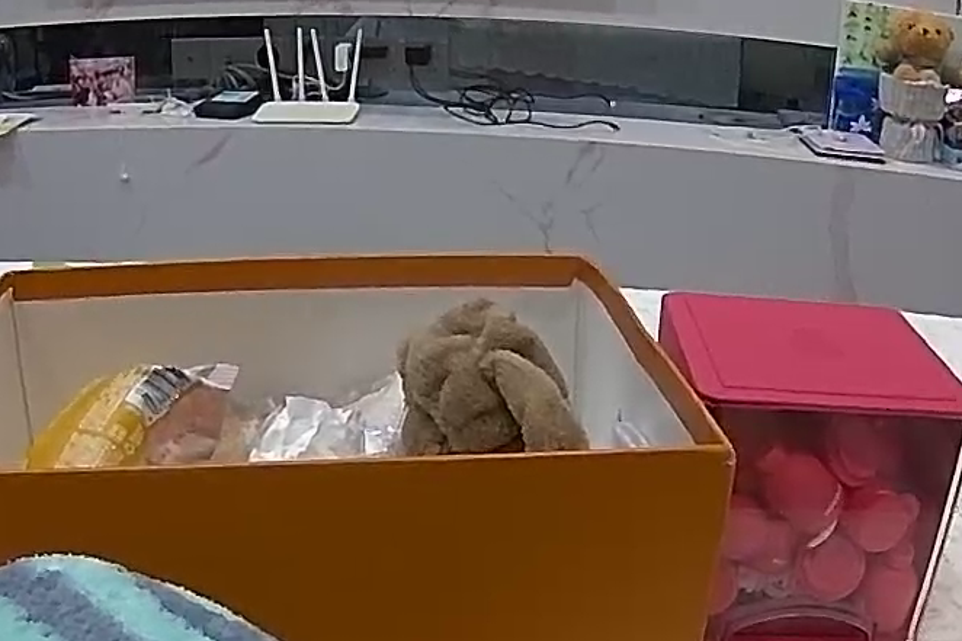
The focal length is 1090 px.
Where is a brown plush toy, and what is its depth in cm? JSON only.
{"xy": [486, 383], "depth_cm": 36.9}
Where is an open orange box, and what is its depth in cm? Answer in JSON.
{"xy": [304, 564], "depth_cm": 34.3}
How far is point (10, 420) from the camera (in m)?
0.500
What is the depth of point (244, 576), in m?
0.344
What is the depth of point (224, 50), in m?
2.091
